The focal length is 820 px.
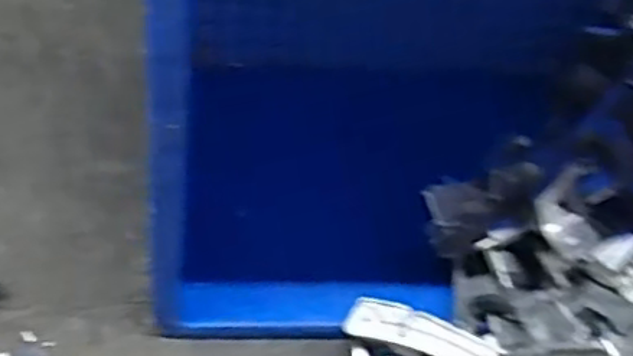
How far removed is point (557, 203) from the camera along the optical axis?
0.558m

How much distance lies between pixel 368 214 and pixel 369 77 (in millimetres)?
137

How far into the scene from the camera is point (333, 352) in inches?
23.38

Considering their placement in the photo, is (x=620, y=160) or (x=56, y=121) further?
(x=56, y=121)

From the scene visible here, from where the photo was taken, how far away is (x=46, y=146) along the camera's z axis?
70.2cm

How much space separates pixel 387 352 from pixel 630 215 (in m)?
0.217

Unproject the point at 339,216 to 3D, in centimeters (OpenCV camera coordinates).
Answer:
(2.2, 3.8, 83.3)

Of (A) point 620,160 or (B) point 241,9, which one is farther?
(B) point 241,9

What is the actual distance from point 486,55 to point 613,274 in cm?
26.7

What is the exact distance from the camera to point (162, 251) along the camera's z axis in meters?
0.519

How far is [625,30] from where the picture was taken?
719 mm

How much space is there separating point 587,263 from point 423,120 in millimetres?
259

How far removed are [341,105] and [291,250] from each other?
0.505 ft

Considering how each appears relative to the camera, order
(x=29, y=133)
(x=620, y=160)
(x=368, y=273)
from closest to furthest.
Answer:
(x=620, y=160) → (x=29, y=133) → (x=368, y=273)

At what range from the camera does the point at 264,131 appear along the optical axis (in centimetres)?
83.4

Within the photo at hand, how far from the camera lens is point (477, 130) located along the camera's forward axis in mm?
802

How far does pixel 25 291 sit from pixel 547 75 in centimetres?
50.0

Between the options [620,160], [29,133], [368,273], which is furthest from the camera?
[368,273]

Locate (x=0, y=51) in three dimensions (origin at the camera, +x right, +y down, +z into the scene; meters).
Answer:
(-0.299, -0.120, 0.758)

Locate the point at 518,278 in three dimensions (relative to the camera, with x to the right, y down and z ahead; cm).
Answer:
(14.1, 7.0, 59.1)

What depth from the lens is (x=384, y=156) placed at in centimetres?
82.5

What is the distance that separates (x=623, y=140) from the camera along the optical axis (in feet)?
2.062

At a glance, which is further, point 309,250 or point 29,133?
point 309,250
